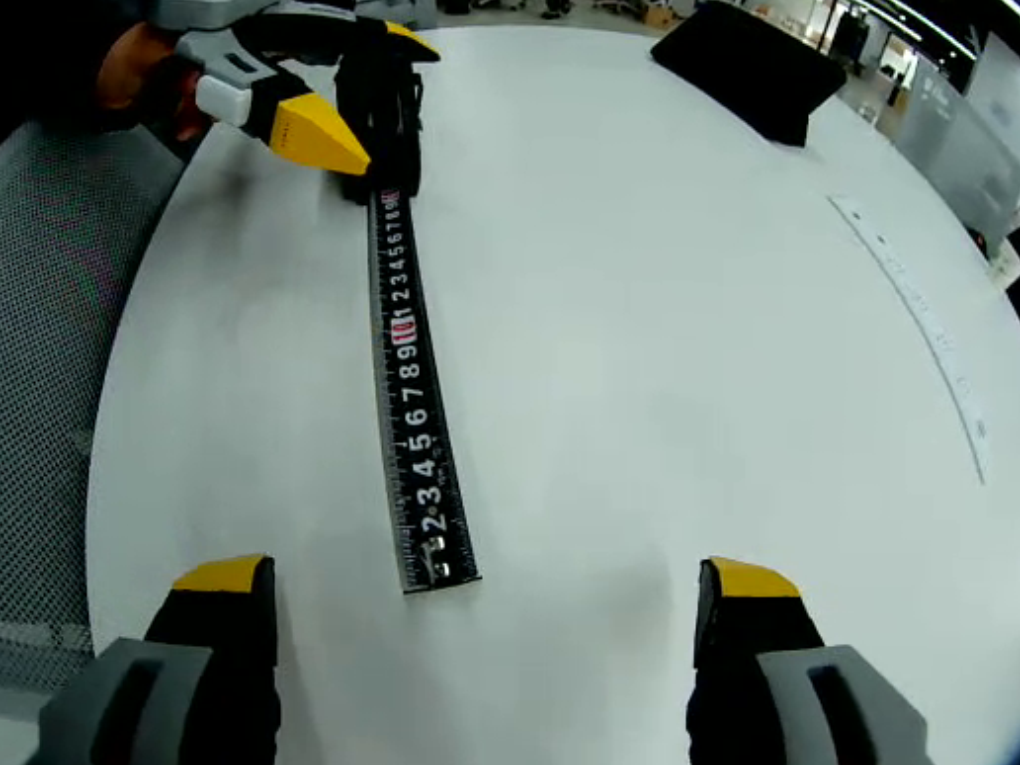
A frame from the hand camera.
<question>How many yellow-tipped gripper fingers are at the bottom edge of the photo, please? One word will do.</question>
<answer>Two</answer>
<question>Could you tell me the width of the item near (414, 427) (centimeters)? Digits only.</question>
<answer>2.4</answer>
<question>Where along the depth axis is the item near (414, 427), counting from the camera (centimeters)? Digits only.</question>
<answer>14.9</answer>
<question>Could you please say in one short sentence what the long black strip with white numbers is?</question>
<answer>It is the extended tape of a tape measure.</answer>
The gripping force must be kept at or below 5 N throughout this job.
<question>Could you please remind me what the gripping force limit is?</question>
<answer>5 N</answer>
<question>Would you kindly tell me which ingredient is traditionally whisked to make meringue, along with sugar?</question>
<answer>Egg whites</answer>
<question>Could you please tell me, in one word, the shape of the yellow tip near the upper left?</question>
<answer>Pointed</answer>
